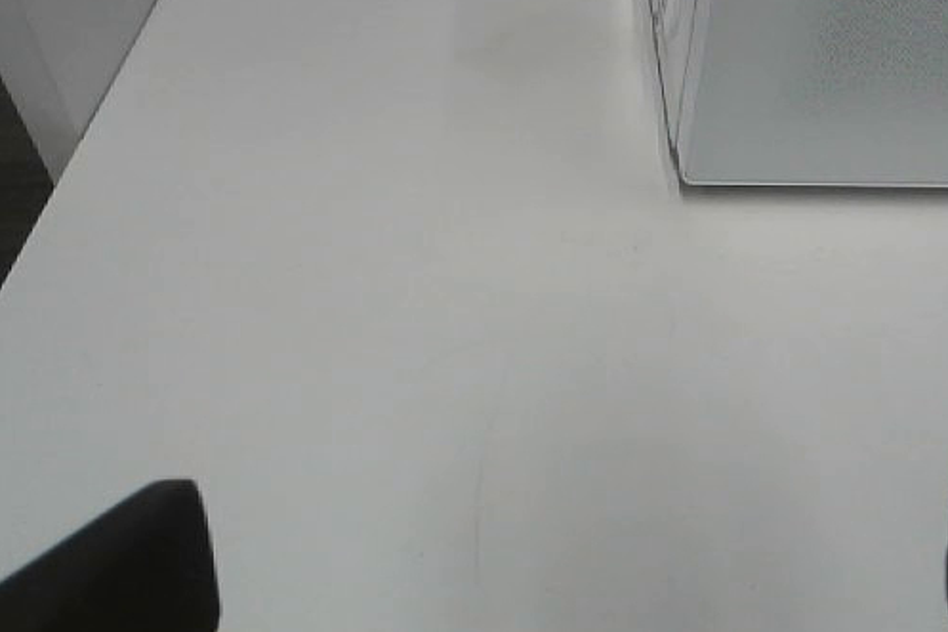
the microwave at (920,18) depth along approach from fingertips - 340 mm
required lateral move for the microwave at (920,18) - right
